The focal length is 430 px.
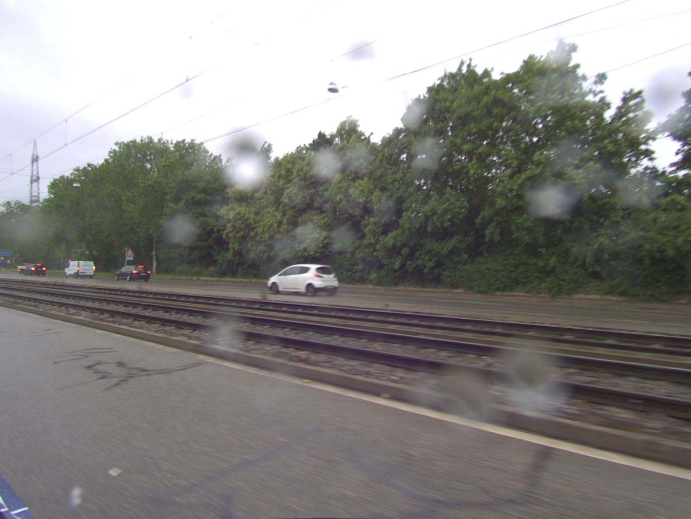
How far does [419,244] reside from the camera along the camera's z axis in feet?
84.8

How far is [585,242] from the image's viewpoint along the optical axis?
2050cm

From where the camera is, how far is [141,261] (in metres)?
57.6

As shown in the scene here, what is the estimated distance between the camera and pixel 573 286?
20.1 meters

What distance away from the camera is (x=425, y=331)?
10.2 metres

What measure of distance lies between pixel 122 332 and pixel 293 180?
27.9m

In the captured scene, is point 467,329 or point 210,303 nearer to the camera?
point 467,329

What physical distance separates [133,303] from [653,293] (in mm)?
21070

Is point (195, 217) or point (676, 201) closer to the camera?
point (676, 201)

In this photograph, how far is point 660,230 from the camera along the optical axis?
57.4 feet

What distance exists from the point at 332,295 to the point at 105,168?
51.8m

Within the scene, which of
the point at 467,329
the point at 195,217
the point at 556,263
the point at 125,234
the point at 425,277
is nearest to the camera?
the point at 467,329

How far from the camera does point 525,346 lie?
767 centimetres

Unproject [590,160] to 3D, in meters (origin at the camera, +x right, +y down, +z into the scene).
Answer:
(10.73, -4.22, 19.44)

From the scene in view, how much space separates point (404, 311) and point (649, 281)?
34.8 feet

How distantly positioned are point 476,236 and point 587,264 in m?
7.77

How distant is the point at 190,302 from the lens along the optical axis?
17.2 metres

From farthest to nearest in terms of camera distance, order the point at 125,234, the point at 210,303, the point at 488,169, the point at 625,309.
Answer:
1. the point at 125,234
2. the point at 488,169
3. the point at 625,309
4. the point at 210,303

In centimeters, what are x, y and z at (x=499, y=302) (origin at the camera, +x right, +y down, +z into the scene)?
(781, 209, 2228)

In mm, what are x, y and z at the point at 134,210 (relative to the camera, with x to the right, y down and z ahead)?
(-24885, -5553, 49739)

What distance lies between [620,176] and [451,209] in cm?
770

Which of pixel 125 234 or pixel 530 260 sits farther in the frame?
pixel 125 234

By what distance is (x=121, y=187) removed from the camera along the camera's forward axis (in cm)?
5723
